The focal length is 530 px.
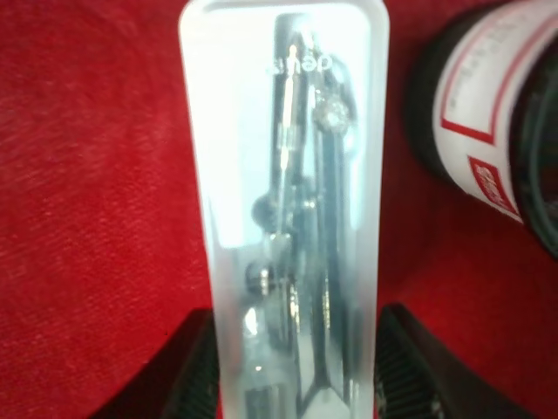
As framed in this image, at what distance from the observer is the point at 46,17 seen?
0.193 meters

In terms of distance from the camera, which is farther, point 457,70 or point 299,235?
point 457,70

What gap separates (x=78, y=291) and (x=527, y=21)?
19.5 centimetres

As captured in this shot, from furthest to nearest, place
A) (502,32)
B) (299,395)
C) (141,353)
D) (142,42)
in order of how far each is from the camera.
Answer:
(141,353) > (142,42) > (502,32) > (299,395)

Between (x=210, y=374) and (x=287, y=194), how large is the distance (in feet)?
0.128

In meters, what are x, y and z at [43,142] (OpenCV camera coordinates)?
(-0.093, -0.027, 0.206)

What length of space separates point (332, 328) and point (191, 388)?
0.125 ft

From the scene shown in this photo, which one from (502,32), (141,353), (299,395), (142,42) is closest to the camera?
(299,395)

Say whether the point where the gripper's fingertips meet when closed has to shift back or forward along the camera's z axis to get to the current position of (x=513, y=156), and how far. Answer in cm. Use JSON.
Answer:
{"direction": "forward", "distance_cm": 2.0}

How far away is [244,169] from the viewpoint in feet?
0.342

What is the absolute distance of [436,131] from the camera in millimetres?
192

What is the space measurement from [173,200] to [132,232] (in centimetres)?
2.2

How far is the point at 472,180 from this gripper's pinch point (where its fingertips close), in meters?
0.090

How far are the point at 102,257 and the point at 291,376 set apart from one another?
0.431ft

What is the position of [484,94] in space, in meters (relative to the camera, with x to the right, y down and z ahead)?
(0.061, -0.035, 0.161)

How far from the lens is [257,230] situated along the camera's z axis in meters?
0.108

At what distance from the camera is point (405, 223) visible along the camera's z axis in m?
0.233

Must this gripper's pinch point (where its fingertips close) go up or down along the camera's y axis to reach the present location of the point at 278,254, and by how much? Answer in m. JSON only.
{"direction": "up", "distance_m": 0.021}

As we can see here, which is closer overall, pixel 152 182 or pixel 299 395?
pixel 299 395

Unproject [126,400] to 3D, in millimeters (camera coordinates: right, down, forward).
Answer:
(-25, 29, 84)

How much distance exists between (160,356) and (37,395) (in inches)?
6.97

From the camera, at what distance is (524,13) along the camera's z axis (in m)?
0.160

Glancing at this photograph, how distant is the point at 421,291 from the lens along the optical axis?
0.246 meters

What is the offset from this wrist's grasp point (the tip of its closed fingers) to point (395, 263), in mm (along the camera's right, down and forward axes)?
(47, -7, 115)

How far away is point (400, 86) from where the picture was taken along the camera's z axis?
214 mm

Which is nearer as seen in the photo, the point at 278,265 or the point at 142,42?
the point at 278,265

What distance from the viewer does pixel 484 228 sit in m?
0.239
